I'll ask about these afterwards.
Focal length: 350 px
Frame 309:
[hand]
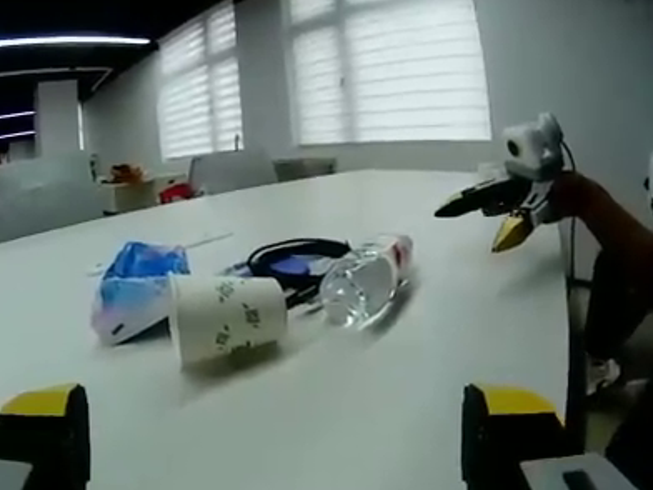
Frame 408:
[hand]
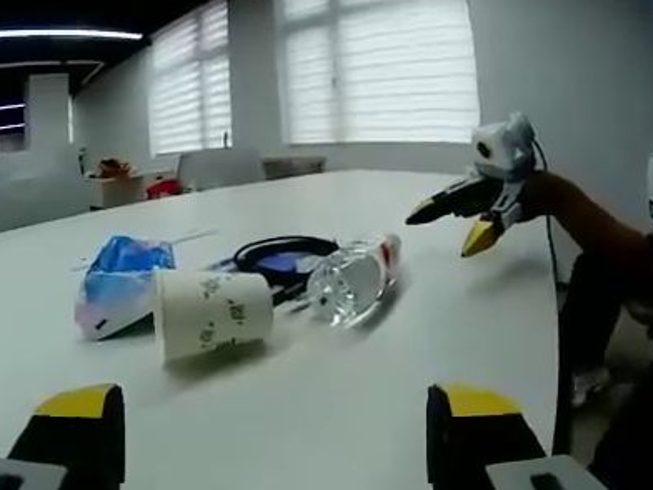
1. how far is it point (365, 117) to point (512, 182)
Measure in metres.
2.33m
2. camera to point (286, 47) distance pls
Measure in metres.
2.74m
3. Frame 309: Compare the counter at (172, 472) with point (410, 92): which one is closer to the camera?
The counter at (172, 472)
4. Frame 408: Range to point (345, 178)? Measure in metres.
1.46m
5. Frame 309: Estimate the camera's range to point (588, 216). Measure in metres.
0.38m
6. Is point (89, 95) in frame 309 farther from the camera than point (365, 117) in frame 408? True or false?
True
